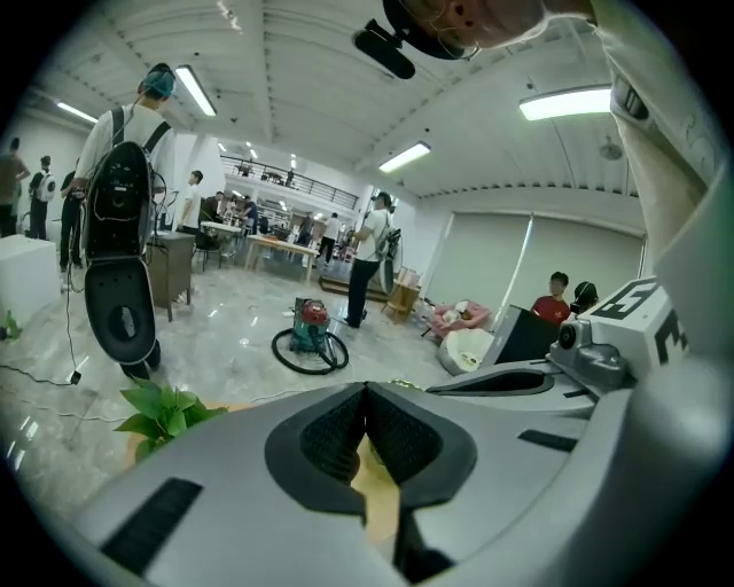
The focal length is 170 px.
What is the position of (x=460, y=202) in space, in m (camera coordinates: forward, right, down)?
(2.997, 1.948, -1.900)

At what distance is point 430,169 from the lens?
261.4 centimetres

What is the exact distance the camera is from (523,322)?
35.07 inches

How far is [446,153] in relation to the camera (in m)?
2.015

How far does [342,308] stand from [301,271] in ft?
5.292

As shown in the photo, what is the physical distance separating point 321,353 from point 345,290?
250.3 centimetres

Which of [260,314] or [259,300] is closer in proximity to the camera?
[260,314]

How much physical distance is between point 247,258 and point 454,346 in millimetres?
3925

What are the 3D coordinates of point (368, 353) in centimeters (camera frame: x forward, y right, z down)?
(187.1, 4.8, 64.9)

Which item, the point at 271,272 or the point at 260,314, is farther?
the point at 271,272

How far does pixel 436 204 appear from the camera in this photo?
359.6cm

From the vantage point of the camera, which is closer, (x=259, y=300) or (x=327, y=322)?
(x=327, y=322)

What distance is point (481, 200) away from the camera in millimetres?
2579

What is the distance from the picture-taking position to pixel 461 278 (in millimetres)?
3056

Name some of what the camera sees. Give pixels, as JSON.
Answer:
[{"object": "potted plant", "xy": [168, 414]}]

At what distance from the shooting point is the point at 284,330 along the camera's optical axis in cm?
170.1

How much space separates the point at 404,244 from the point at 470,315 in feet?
8.913

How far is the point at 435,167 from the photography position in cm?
253.3
